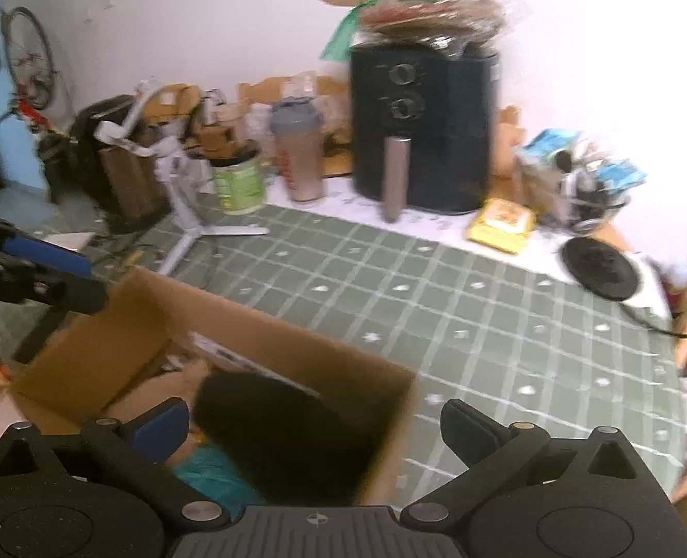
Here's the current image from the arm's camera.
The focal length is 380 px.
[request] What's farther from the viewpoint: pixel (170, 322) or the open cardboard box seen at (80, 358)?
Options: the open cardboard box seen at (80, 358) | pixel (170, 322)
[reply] pixel (170, 322)
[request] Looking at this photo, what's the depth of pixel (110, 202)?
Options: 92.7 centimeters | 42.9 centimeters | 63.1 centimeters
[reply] 63.1 centimeters
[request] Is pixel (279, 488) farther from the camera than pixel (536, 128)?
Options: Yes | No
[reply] No
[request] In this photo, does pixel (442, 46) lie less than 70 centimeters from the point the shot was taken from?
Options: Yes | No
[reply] Yes
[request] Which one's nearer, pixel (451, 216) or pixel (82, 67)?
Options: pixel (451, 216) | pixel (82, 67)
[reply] pixel (451, 216)
